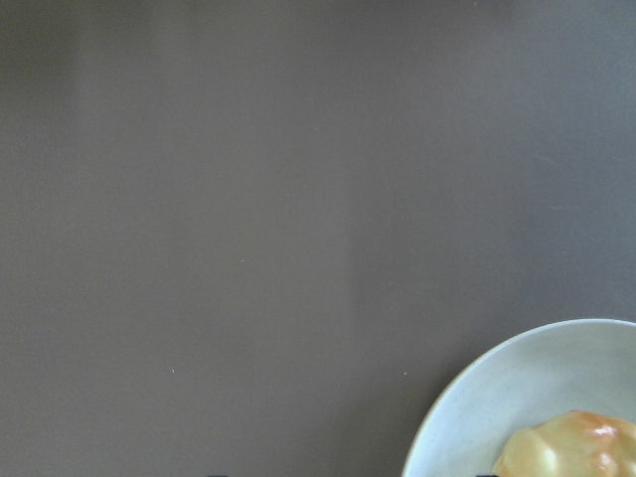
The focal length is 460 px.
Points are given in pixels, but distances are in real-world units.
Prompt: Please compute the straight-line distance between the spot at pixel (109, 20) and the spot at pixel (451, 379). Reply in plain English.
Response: They're about 0.275 m apart.

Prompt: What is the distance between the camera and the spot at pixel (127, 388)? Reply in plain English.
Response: 0.235 m.

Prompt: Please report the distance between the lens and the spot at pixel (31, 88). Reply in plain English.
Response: Maybe 0.253 m.

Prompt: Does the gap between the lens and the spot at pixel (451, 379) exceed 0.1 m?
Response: Yep.

